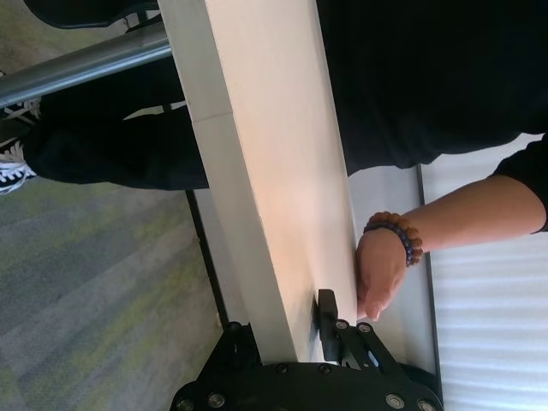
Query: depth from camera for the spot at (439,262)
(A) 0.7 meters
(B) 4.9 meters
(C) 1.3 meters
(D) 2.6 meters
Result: C
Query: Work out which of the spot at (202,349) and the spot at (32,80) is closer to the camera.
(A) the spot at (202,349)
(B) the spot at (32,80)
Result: B
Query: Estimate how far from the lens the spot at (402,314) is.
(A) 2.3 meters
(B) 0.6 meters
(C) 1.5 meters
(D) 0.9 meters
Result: C
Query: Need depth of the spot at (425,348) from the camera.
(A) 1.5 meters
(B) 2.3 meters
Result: A
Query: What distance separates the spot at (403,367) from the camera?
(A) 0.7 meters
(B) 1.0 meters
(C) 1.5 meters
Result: C
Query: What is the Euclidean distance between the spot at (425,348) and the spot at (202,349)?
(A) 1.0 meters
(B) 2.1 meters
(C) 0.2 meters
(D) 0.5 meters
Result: A
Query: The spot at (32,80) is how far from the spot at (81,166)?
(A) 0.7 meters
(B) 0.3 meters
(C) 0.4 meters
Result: C
